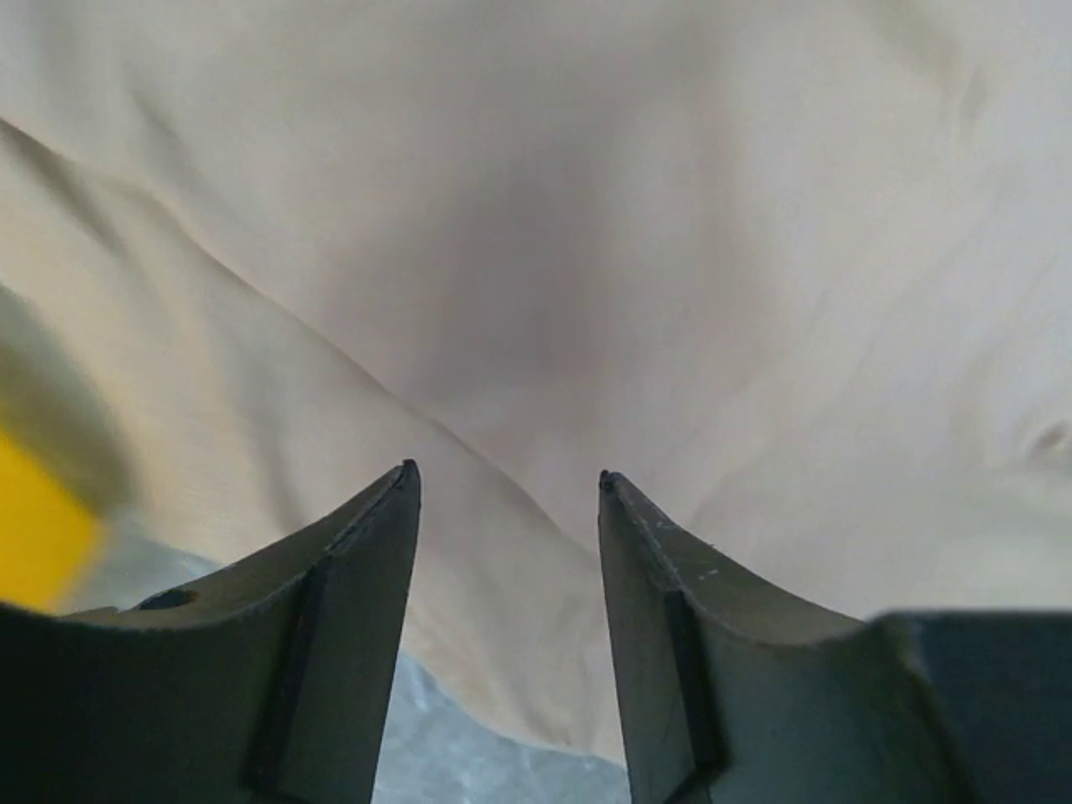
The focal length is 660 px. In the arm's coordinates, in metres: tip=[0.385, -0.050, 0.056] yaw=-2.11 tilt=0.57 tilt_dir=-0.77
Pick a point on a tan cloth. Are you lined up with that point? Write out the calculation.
Tan cloth: pixel (727, 252)
Spot straight below the gripper: (491, 417)
Offset right in the image ~ 0.067 m
Offset up in the image ~ 0.048 m
Image right, in the arm's axes = (cos(yaw), sin(yaw)) = (cos(-2.11), sin(-2.11)) = (-0.513, -0.858)
Image up, in the arm's axes = (-sin(yaw), cos(yaw)) = (0.858, -0.513)
Move = offset right * image right + offset up * image up = 0.067 * (-0.513, -0.858) + 0.048 * (0.858, -0.513) = (0.007, -0.082) m
Target = tip + move = (0.385, -0.050) + (0.007, -0.082) = (0.392, -0.132) m
Length of the move = sqrt(0.007**2 + (-0.082)**2) = 0.082 m
Lined up (within 0.02 m)? 0.082 >= 0.02, so no
